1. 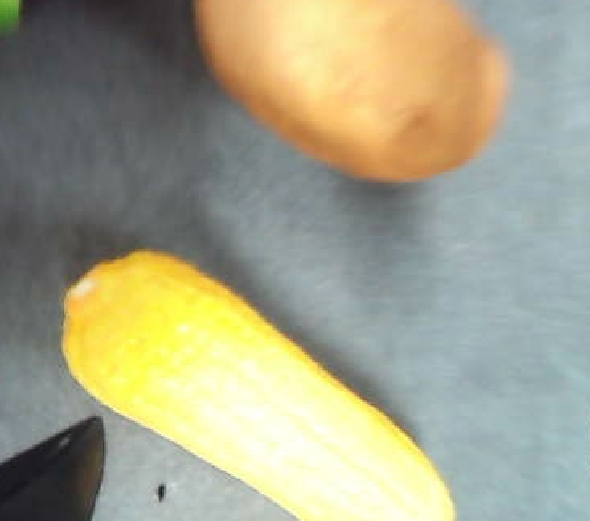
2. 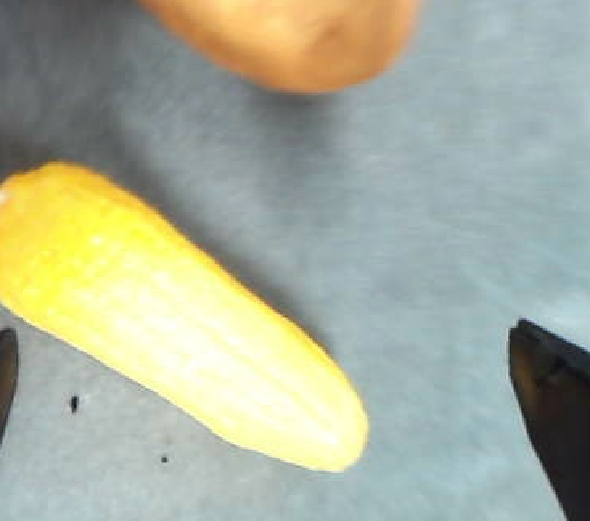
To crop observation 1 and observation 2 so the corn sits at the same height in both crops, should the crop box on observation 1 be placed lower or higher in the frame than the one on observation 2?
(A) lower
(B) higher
A
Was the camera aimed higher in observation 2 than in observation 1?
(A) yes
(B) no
B
